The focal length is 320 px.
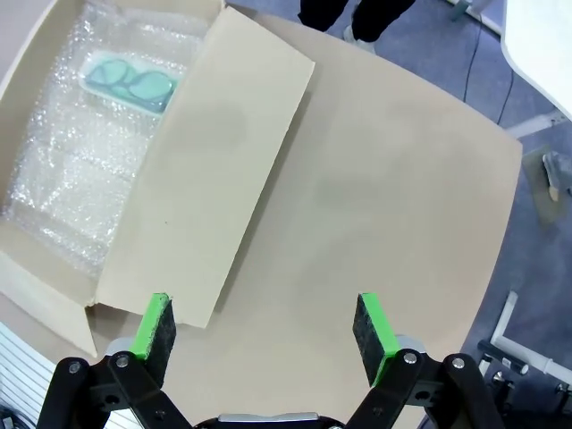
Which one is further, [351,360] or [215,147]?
[351,360]

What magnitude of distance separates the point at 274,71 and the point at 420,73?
1.252 meters

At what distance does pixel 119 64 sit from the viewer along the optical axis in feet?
1.160

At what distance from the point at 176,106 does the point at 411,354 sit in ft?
0.947

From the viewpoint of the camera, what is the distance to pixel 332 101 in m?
0.393

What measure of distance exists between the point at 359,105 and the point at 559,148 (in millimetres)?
1775

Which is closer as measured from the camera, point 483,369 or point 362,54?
point 362,54

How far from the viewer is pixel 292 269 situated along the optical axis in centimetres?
38.7

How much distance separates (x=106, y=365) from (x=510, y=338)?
5.816 ft

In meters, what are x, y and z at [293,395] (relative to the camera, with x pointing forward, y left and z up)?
(0.386, -0.009, -0.232)

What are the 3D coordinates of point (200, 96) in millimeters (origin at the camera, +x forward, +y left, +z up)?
(297, 85, 124)

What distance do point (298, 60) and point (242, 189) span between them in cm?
16.6

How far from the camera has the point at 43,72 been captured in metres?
0.330

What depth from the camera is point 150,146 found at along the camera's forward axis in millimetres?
289

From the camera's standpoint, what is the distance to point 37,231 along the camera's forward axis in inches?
14.06

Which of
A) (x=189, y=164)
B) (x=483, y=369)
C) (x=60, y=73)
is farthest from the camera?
(x=483, y=369)

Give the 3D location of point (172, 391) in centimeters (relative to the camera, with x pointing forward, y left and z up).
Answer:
(38.0, 15.6, -23.2)

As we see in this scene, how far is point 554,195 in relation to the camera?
1308 mm

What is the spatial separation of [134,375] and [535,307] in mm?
1859

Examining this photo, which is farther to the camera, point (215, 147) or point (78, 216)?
point (78, 216)

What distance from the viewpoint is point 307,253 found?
0.388m

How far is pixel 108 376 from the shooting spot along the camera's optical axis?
87mm

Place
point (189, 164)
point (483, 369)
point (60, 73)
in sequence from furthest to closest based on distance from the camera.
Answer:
point (483, 369)
point (60, 73)
point (189, 164)
